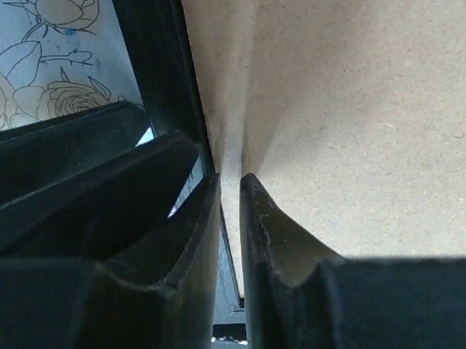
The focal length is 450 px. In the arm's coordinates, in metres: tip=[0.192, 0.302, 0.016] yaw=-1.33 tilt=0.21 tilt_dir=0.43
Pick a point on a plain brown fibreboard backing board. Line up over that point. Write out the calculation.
Plain brown fibreboard backing board: at (425, 13)
Where the gripper would land: (230, 167)
Gap right in the picture ≈ 0.052 m
Gap up in the picture ≈ 0.059 m
Picture right, in the arm's axes = (cos(yaw), sin(yaw)) = (cos(-1.33), sin(-1.33)) = (0.238, -0.971)
Picture up, in the arm's axes = (-sin(yaw), cos(yaw)) = (0.971, 0.238)
Move = gap right × picture right + gap up × picture up = 0.052 × (0.238, -0.971) + 0.059 × (0.971, 0.238) = (0.070, -0.036) m
Target = tip + move = (0.192, 0.302) + (0.070, -0.036) = (0.262, 0.266) m
Distance to move = √(0.070² + (-0.036)²) = 0.079 m
Lined up before the move (within 0.02 m)? 0.079 ≥ 0.02, so no
